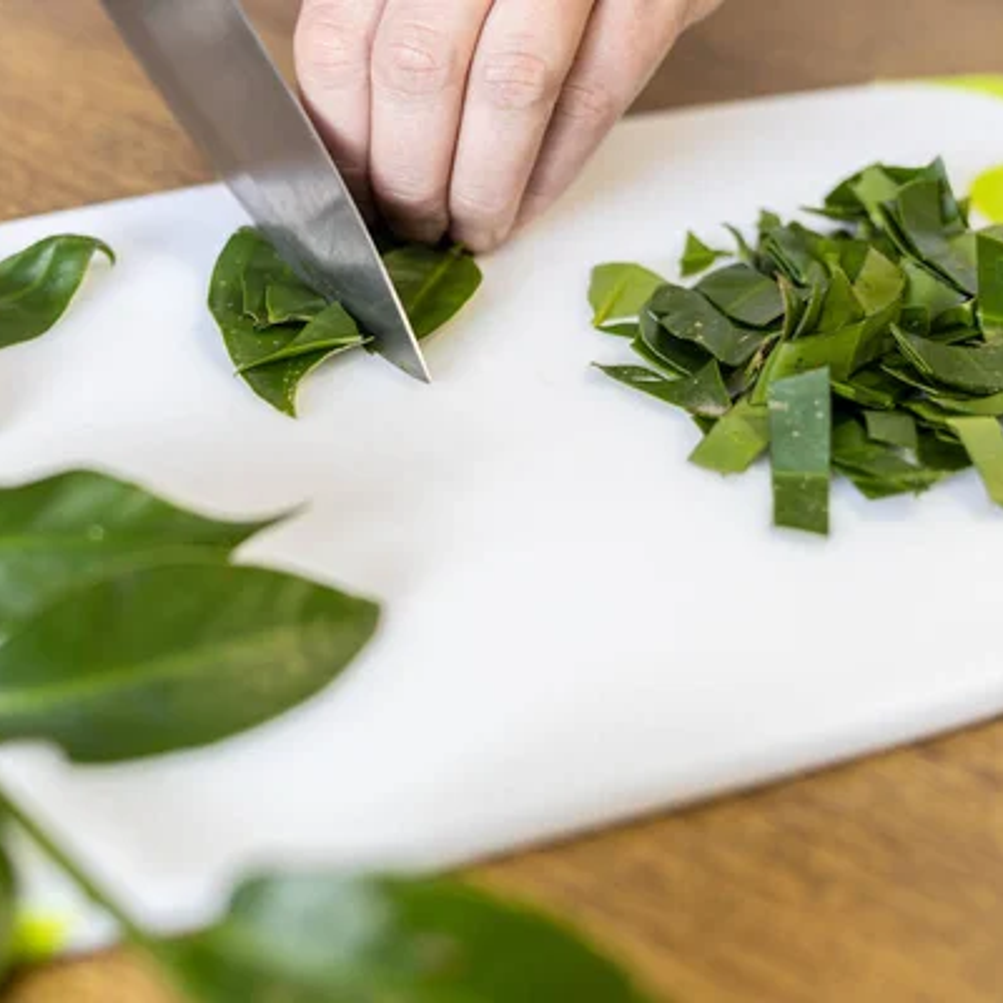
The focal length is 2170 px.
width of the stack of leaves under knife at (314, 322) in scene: 4.5 centimetres.
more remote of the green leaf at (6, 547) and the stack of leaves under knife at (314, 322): The stack of leaves under knife.
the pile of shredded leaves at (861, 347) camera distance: 50.5 centimetres.
